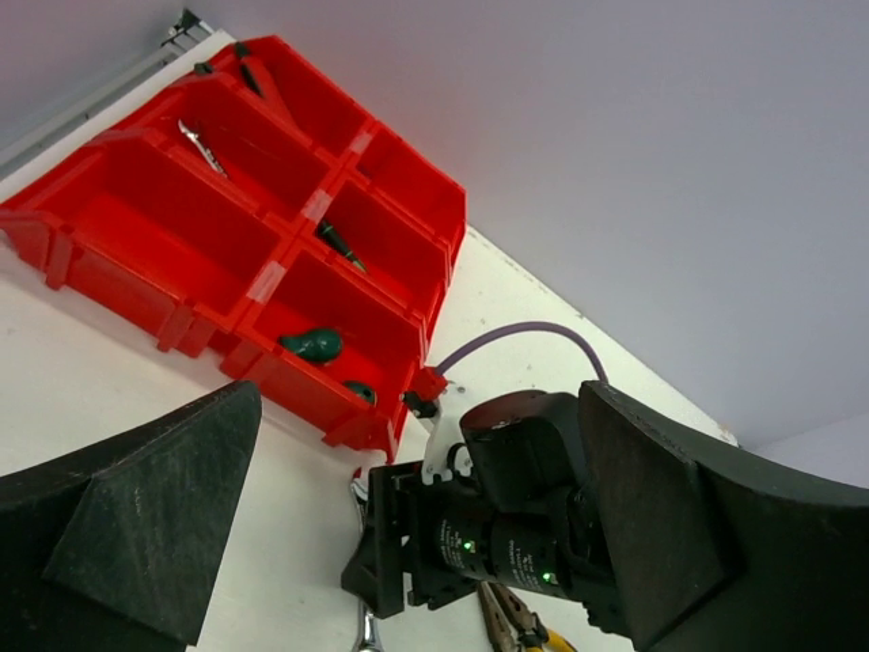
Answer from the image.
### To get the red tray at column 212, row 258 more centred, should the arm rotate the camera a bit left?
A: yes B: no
A

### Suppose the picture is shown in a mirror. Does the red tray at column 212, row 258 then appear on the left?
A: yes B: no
B

